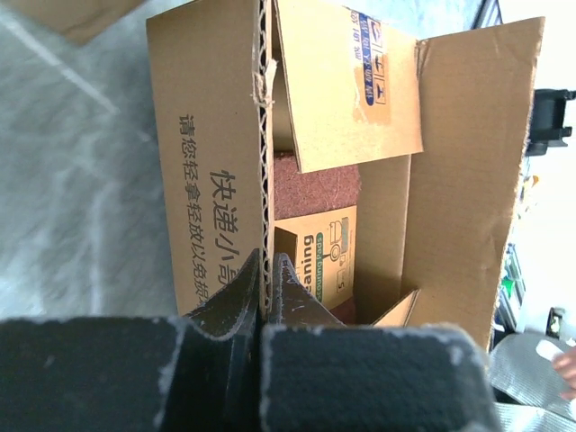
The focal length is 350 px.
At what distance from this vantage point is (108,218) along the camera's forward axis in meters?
0.209

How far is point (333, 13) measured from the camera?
157 mm

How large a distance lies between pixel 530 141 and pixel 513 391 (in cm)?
63.2

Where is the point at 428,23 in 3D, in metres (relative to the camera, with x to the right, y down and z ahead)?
(0.195, -0.266, 0.478)

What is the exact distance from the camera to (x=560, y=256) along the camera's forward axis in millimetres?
1032

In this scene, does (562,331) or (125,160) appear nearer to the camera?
(125,160)

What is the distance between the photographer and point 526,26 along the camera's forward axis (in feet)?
0.603

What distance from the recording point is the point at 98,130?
20.0 cm

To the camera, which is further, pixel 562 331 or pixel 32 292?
pixel 562 331

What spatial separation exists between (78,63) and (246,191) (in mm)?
127

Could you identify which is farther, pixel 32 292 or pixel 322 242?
pixel 322 242

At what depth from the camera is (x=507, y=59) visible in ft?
0.632

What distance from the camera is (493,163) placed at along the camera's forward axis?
0.690 feet

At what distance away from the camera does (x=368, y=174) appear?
26.8cm

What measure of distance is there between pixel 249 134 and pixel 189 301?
0.114 m

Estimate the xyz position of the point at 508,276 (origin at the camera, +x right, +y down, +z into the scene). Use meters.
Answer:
(0.601, 0.159, 0.948)

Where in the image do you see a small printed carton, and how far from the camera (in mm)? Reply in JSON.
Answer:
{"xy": [321, 256], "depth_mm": 257}

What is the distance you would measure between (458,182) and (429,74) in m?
0.071
